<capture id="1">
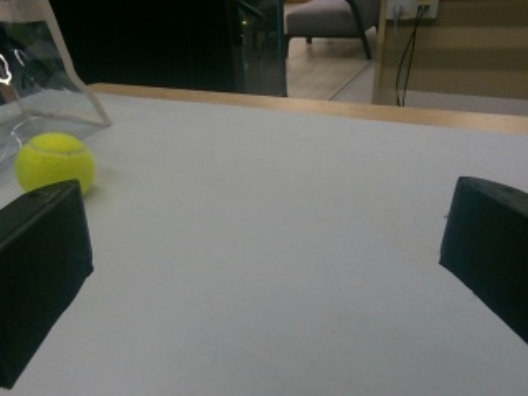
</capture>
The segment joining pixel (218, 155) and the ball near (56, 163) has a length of 0.16 meters.
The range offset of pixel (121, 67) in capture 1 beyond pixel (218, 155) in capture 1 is 0.85 meters.
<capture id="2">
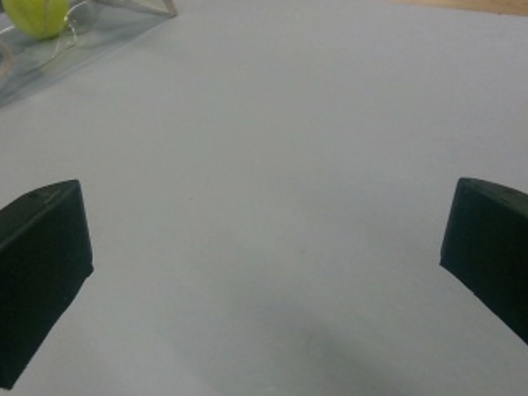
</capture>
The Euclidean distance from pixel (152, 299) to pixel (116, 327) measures 0.02 meters.
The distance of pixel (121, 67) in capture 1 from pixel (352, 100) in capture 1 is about 1.49 meters.
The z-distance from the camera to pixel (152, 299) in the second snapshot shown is 0.16 meters.
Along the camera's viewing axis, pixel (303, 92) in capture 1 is 2.48 meters out.
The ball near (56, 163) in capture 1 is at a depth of 0.30 meters.
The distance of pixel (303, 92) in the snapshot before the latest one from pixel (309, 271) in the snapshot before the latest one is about 2.38 meters.
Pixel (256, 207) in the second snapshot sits 0.20 meters from the camera.
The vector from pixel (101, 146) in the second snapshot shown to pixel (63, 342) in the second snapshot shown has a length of 0.14 meters.
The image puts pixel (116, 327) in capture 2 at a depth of 0.16 meters.
